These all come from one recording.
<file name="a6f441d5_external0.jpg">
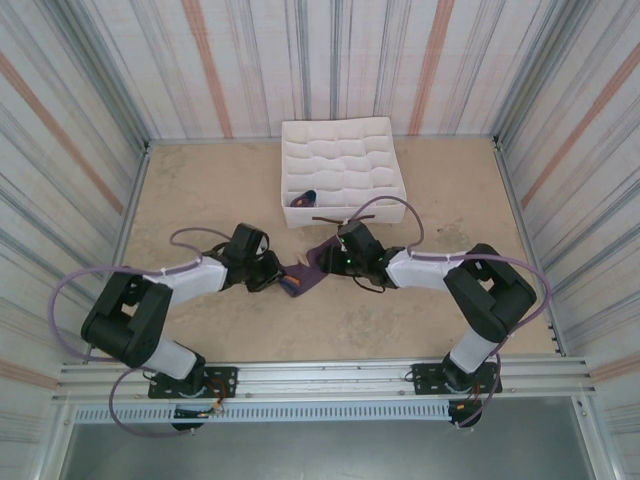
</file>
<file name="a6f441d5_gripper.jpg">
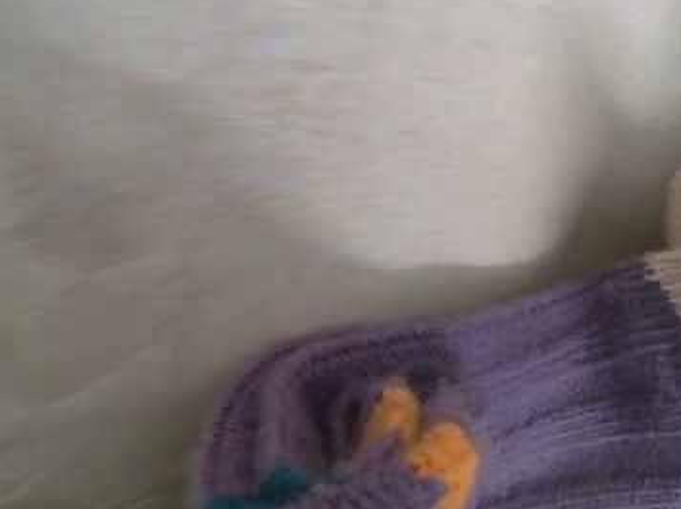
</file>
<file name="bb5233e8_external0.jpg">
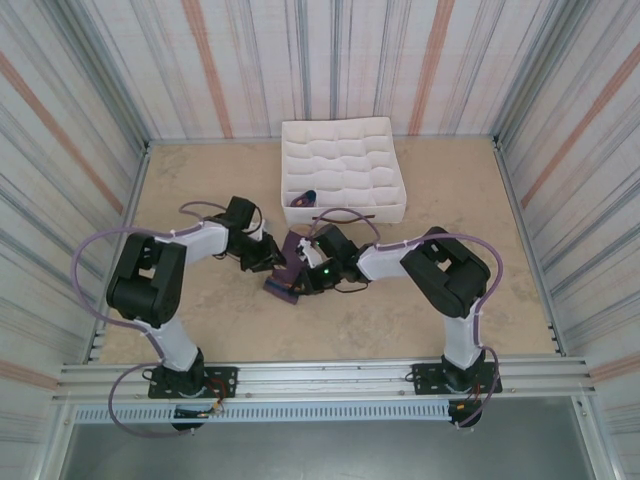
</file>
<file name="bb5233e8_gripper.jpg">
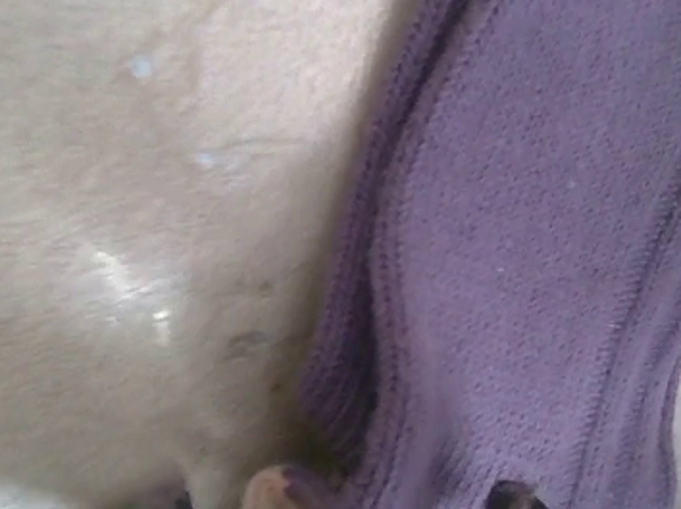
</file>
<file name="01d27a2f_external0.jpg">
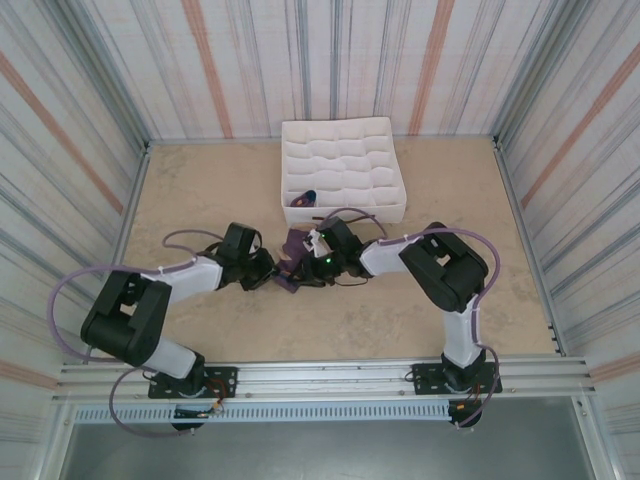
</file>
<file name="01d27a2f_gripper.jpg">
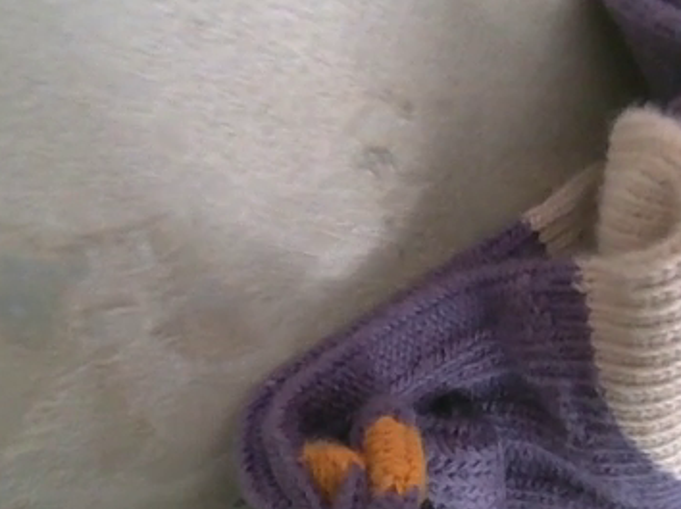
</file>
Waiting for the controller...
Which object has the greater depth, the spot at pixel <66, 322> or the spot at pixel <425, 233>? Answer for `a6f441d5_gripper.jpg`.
The spot at pixel <425, 233>
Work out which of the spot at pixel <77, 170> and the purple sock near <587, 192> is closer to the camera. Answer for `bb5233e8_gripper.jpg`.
The spot at pixel <77, 170>
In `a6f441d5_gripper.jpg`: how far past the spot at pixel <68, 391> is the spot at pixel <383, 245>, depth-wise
2.0 centimeters
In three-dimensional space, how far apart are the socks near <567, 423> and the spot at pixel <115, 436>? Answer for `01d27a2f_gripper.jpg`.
5.6 centimeters
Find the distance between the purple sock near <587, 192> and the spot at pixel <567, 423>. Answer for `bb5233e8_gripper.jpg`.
4.2 centimeters
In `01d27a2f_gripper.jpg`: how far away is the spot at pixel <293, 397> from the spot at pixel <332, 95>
3.6 centimeters
